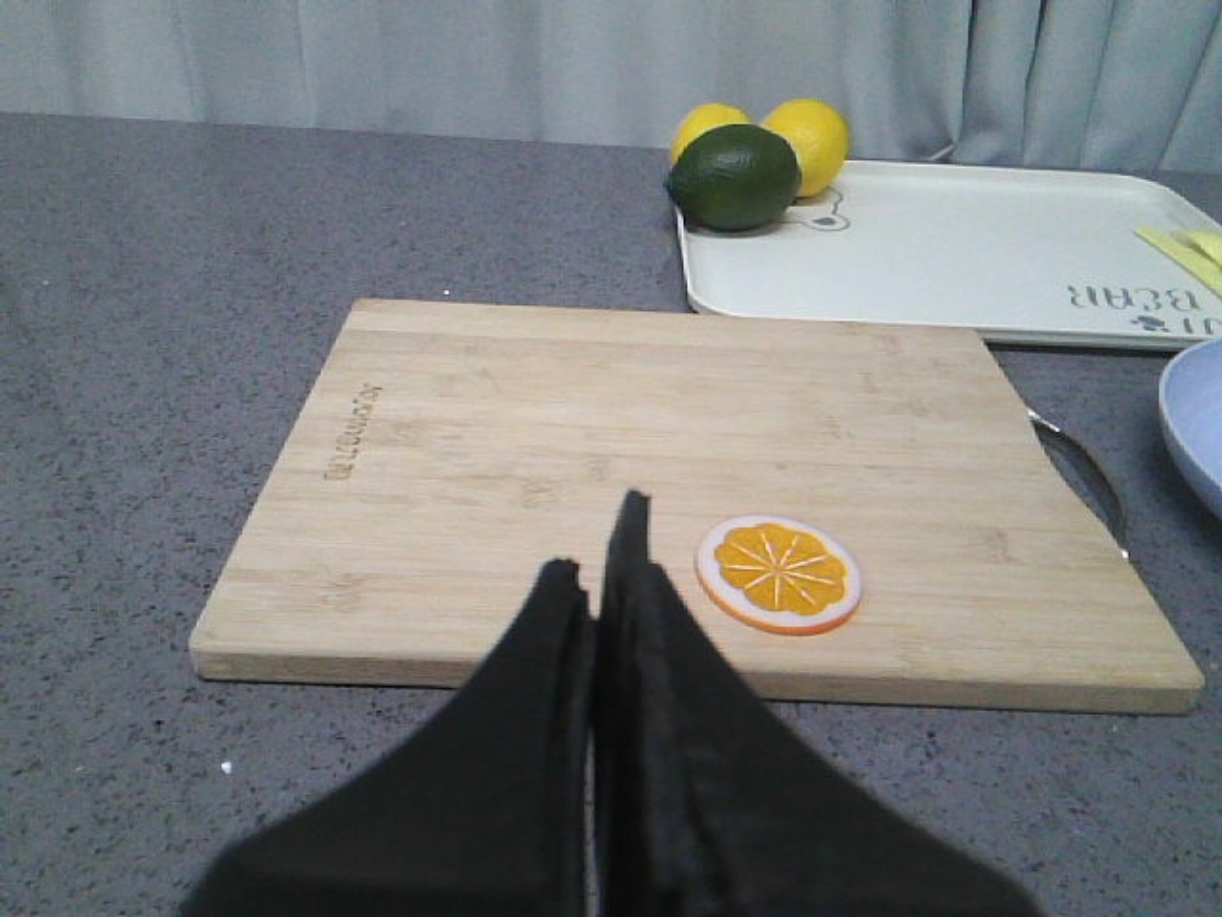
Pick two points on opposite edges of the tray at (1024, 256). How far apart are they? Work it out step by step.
Physical span ≈ 32.2 cm
Edge pixels: (681, 237), (1175, 264)
Apparent span = √((1175 − 681)² + (264 − 237)²) = 495 px
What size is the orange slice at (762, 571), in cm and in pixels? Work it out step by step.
Physical span ≈ 5.7 cm
Edge pixels: (698, 555), (859, 595)
Apparent span = √((859 − 698)² + (595 − 555)²) = 166 px
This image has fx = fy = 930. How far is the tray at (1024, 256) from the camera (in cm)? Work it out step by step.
Depth = focal length × physical span ÷ apparent span = 930 × 32.2 ÷ 495 = 60.5 cm
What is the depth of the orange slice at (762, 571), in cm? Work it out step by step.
Depth = focal length × physical span ÷ apparent span = 930 × 5.7 ÷ 166 = 31.9 cm
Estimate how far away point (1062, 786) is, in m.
0.289
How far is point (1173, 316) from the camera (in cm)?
55.4
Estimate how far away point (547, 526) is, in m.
0.351
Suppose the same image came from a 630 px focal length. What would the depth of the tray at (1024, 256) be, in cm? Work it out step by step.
Depth = focal length × physical span ÷ apparent span = 630 × 32.2 ÷ 495 = 41.0 cm
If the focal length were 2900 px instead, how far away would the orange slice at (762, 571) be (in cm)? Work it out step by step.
Depth = focal length × physical span ÷ apparent span = 2900 × 5.7 ÷ 166 = 99.6 cm
